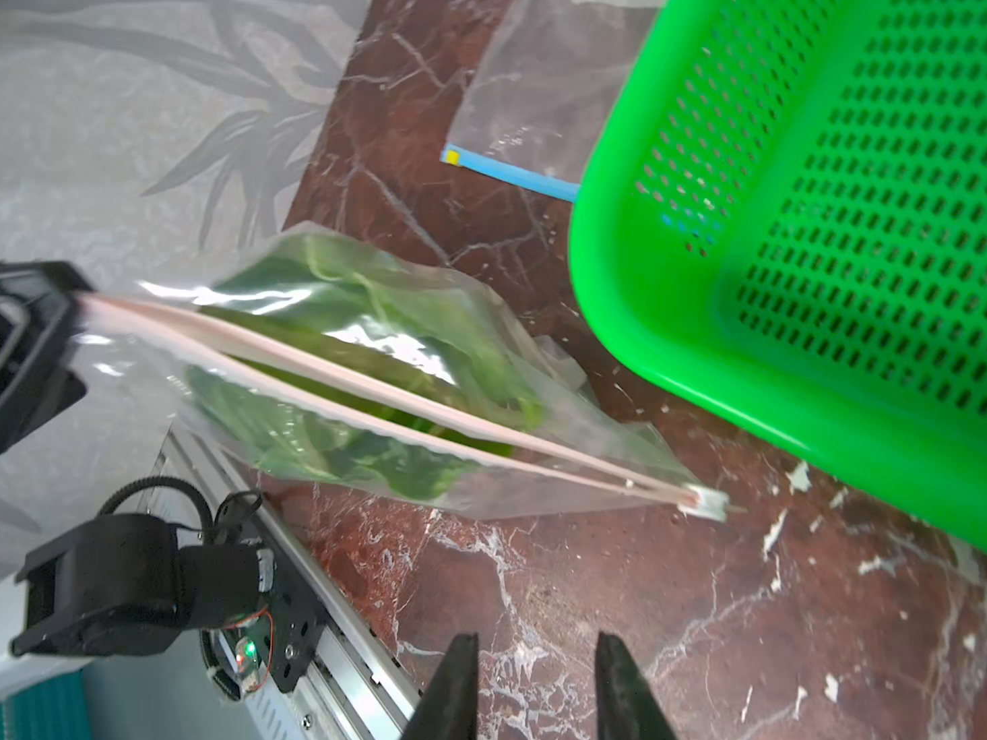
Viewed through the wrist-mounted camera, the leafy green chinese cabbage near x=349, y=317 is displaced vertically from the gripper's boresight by 3.9 centimeters up.
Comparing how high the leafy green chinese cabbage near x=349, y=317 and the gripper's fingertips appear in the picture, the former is higher.
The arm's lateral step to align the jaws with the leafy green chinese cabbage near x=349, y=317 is 6.6 centimeters to the left.
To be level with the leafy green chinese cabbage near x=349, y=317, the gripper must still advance 9.3 centimeters.
